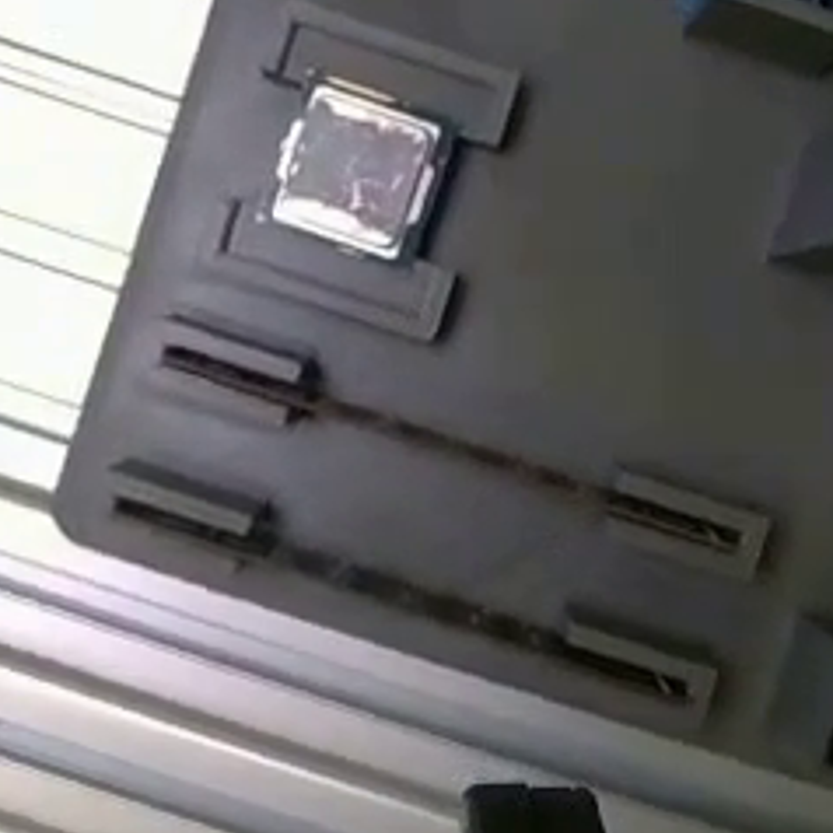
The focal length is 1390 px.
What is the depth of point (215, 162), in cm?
32.2
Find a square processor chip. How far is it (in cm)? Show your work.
Location: (355, 169)
Edges: (281, 145), (431, 195)
Apparent span = sqrt((431 - 281)^2 + (195 - 145)^2) = 158 px
Physical span ≈ 3.6 cm
Depth = focal length * physical span / apparent span = 1390 * 3.6 / 158 = 31.7 cm
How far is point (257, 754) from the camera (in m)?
0.338
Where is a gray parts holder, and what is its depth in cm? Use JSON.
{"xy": [582, 477], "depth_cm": 32.7}
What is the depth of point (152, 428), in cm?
32.6
